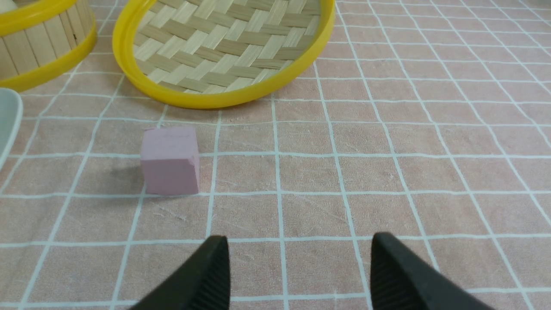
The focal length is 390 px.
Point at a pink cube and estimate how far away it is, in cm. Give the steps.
Position in the image: (169, 159)
Edge pixels: (168, 127), (171, 194)
Size in pixels = √((171 − 168)² + (194 − 127)²) = 67 px
True size ≈ 4.7 cm
Distance from the camera = focal length × true size / size in pixels = 390 × 4.7 / 67 = 27.4 cm
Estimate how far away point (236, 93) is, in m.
0.333
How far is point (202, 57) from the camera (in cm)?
39.2
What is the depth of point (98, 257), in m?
0.237
